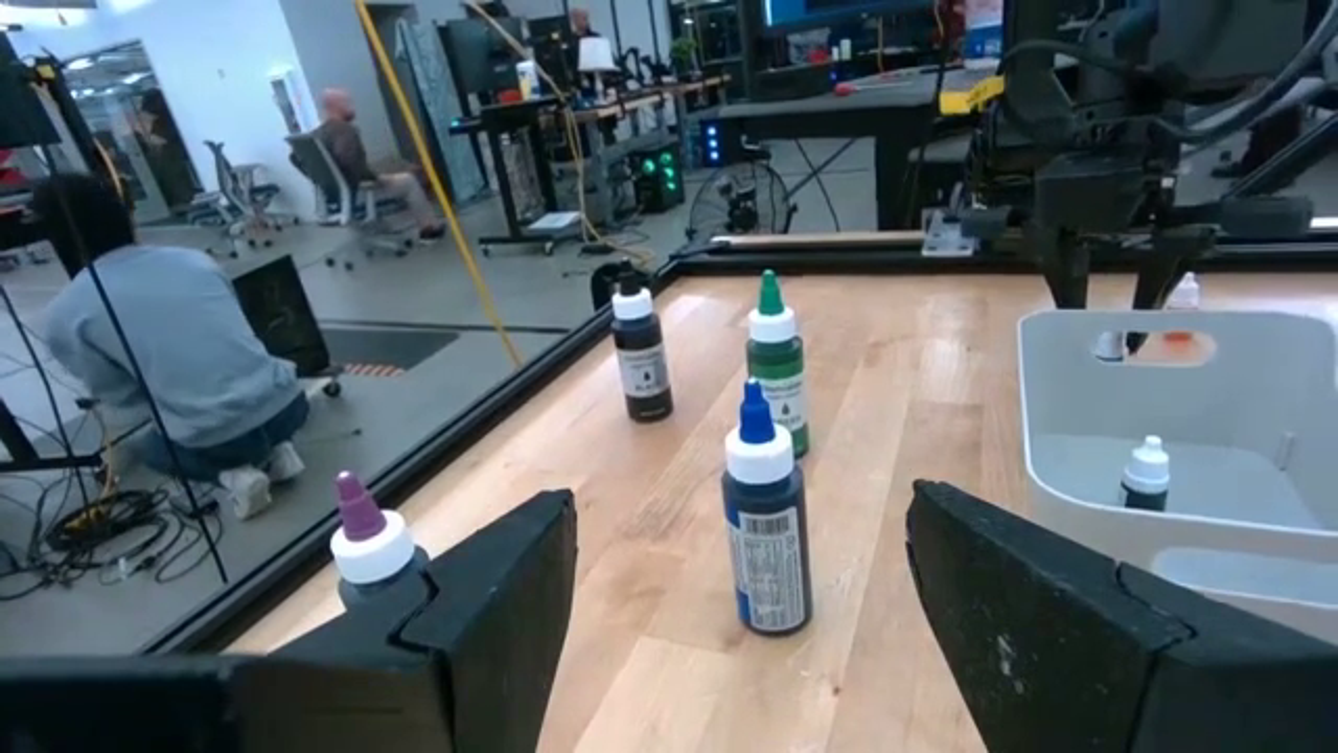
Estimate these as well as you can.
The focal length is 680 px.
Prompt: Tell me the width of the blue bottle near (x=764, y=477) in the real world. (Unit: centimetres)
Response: roughly 3.2 centimetres

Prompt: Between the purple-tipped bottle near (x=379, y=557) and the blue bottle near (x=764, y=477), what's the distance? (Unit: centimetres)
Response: Straight line: 15.0 centimetres.

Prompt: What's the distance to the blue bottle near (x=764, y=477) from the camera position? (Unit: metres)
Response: Somewhere near 0.273 metres.

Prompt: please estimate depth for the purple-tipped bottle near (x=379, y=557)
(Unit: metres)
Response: Estimated at 0.251 metres.

